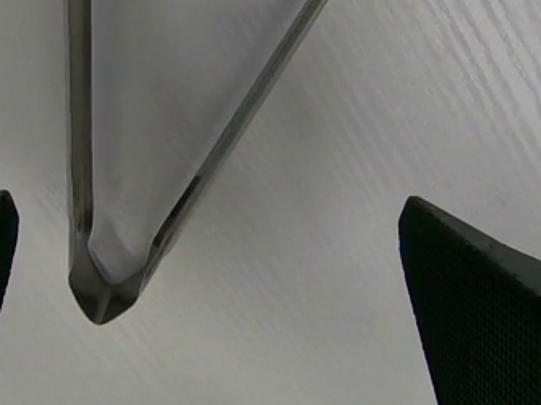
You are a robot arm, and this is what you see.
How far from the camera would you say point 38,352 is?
I'd estimate 228 millimetres.
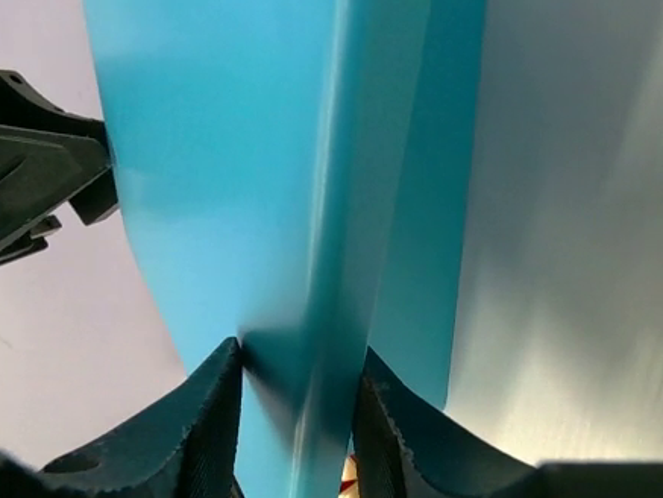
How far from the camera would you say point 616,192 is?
I'd estimate 117 millimetres.
